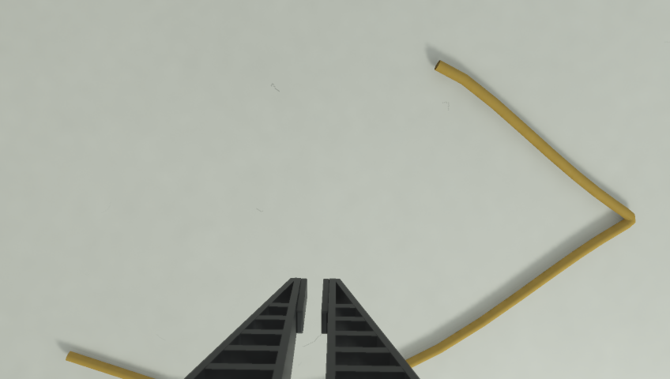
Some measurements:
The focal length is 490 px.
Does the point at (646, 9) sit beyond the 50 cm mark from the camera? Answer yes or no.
no

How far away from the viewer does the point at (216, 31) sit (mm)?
approximately 209 mm

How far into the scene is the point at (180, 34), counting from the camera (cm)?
approximately 20.9 cm

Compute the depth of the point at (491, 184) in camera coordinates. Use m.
approximately 0.229 m

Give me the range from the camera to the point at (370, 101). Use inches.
approximately 8.6 in

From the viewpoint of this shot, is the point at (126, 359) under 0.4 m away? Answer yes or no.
yes

